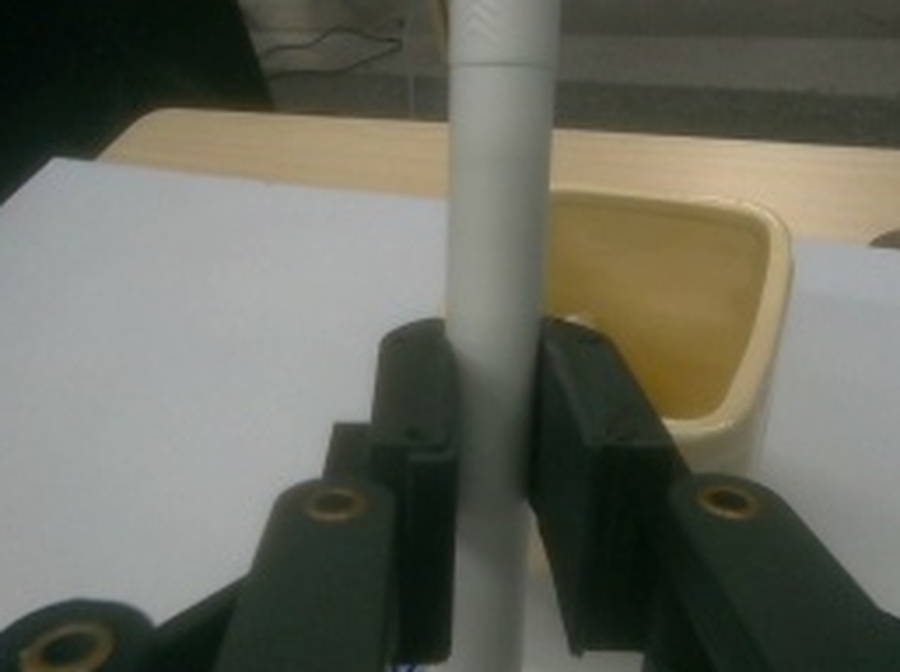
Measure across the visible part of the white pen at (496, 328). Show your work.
Actual span: about 1.1 cm
Endpoints: (448, 327), (539, 330)
Span in the image = sqrt((539 - 448)^2 + (330 - 327)^2) = 91 px
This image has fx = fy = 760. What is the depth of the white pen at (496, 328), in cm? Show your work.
Depth = focal length * actual span / span in the image = 760 * 1.1 / 91 = 9.2 cm
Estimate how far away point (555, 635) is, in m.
0.253
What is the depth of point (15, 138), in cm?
120.3
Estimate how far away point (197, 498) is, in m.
0.323
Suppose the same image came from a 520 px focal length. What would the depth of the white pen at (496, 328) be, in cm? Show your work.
Depth = focal length * actual span / span in the image = 520 * 1.1 / 91 = 6.3 cm
